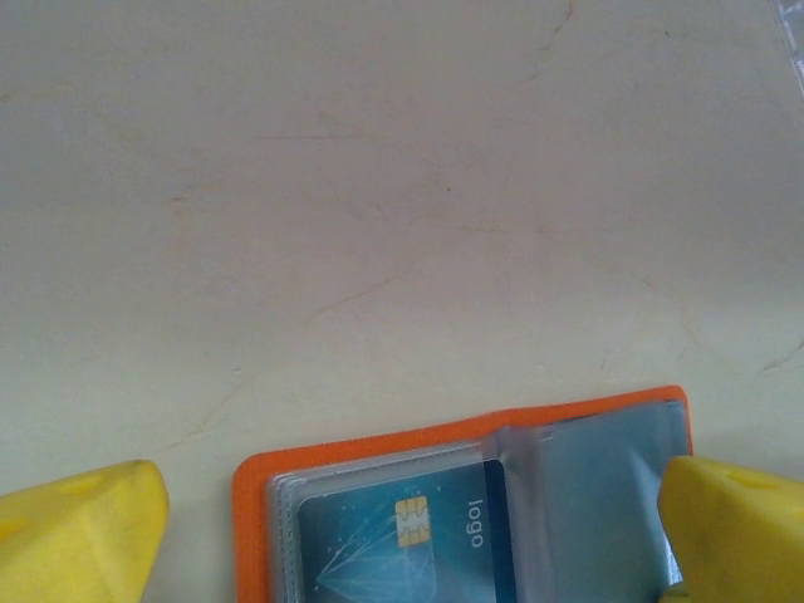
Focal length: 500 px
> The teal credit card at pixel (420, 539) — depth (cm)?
12.3 cm
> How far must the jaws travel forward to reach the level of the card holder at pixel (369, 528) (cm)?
1.5 cm
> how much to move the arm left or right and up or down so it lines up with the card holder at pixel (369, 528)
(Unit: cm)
Left by 1.0 cm / down by 3.0 cm
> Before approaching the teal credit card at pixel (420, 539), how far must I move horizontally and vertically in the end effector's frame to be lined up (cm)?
Right by 0.3 cm / down by 3.5 cm
